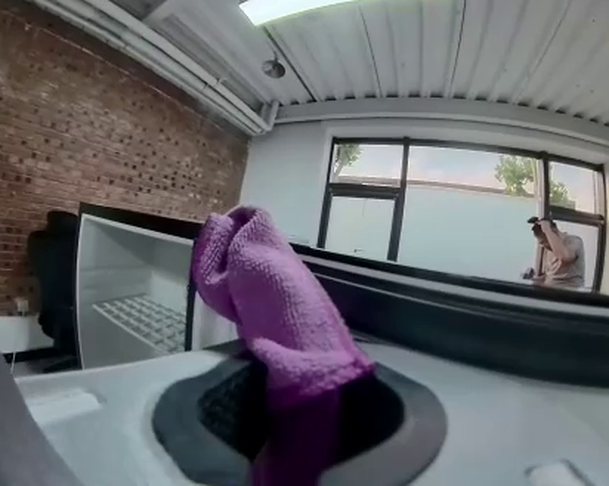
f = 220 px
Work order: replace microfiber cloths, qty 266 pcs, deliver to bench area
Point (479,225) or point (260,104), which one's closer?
Point (479,225).
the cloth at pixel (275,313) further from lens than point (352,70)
No.
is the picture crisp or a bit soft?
It's a bit soft, with fine detail smeared.
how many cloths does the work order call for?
The work order calls for 266 pcs.
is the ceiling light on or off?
It's on.
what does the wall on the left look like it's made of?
It looks like it's made of brick.
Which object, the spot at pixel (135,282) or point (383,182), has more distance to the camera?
Point (383,182).
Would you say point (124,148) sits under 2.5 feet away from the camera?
No.
